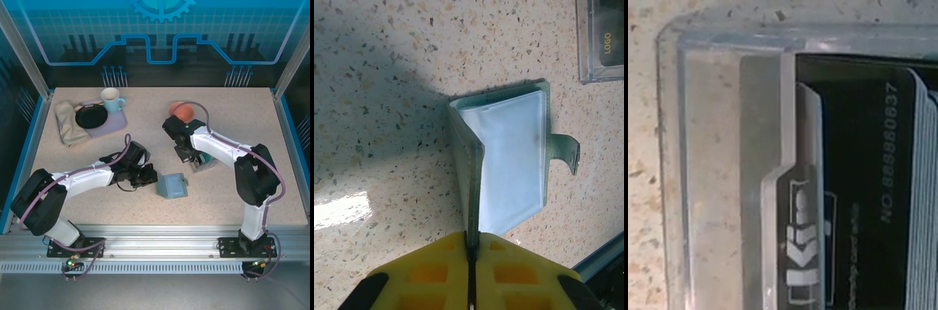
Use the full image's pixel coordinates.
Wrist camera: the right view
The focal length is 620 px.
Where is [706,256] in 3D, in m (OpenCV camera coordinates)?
(-0.020, 0.027, 0.166)

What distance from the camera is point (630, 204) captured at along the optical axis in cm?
15.7

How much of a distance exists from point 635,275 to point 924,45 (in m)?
0.10

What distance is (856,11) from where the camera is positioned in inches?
6.47

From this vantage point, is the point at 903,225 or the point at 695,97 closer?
the point at 903,225

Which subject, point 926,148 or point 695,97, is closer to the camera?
point 926,148

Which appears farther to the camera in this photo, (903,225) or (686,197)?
(686,197)

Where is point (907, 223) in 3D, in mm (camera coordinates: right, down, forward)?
(24, 13, 118)

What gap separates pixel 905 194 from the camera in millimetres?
116

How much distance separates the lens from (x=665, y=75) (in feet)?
0.50

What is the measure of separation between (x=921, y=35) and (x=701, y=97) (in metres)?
0.06

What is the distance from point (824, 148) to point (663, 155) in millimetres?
52

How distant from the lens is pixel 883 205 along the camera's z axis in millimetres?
119

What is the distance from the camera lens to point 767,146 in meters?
0.17

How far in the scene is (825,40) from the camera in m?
0.16

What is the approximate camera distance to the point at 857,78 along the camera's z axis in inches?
4.55

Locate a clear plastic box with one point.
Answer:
(712,188)
